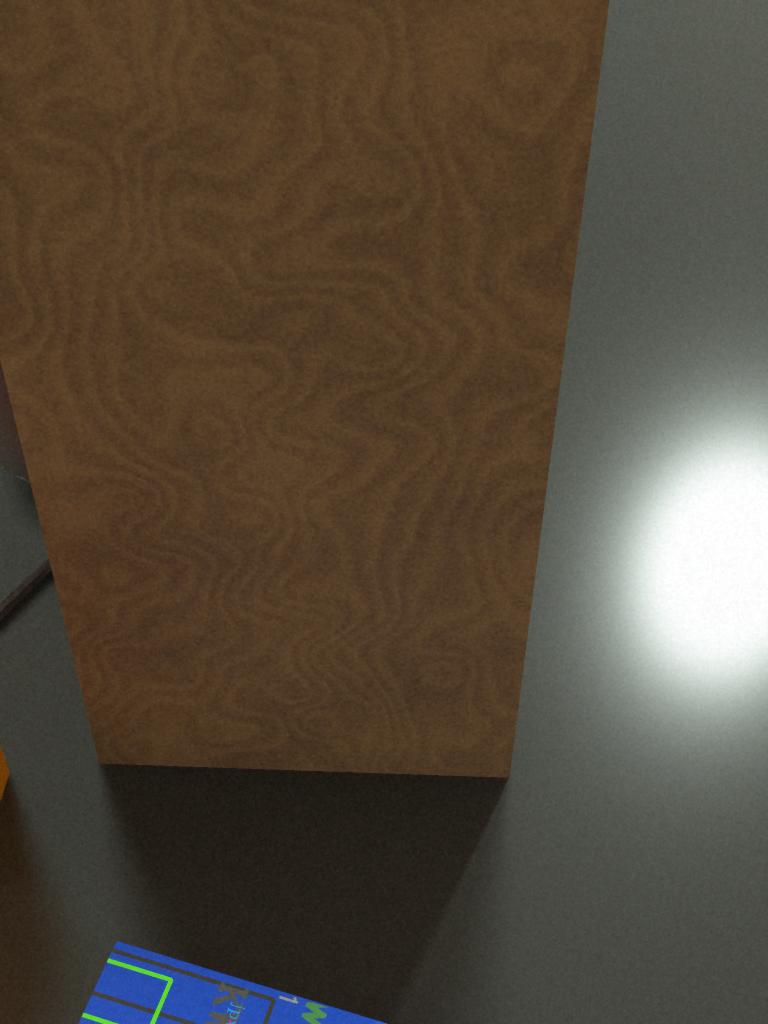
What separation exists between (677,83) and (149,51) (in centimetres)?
67.6

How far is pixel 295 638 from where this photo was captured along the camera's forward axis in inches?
22.22

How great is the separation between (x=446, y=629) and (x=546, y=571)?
0.16m

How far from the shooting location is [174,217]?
42.1 cm

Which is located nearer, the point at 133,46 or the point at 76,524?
the point at 133,46

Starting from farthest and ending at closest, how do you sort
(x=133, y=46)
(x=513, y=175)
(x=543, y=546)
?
1. (x=543, y=546)
2. (x=513, y=175)
3. (x=133, y=46)

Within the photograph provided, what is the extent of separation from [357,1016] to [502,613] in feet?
0.50

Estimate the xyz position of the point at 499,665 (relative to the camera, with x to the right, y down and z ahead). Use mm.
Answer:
(44, 59, 572)

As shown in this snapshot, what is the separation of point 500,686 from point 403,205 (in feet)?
0.75

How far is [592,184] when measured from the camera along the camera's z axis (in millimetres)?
912

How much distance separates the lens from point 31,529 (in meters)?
0.71

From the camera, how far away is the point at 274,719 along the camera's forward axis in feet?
1.99

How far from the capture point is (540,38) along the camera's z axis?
37.6 centimetres

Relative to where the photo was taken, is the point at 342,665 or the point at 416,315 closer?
the point at 416,315

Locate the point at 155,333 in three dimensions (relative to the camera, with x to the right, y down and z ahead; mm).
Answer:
(-69, -54, 454)

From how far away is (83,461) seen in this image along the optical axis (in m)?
0.50

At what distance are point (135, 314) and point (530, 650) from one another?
293 mm

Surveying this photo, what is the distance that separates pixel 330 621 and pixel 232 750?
0.10 metres

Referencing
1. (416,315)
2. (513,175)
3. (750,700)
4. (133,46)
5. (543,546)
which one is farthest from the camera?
(543,546)

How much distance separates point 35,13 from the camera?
376mm

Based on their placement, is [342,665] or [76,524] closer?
[76,524]

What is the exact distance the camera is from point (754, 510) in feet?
2.41

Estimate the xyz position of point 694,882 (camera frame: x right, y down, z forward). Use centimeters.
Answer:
(12.4, 14.8, 59.9)
